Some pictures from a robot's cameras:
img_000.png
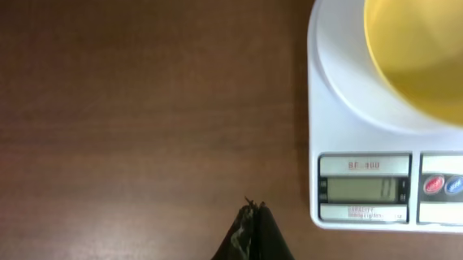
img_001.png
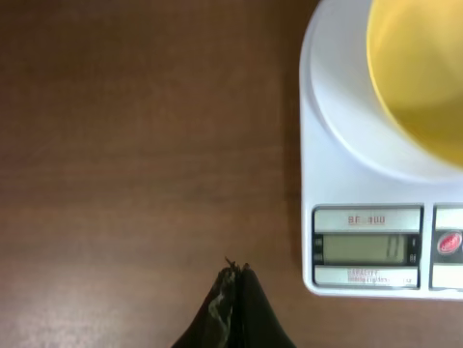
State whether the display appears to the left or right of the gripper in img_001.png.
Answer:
right
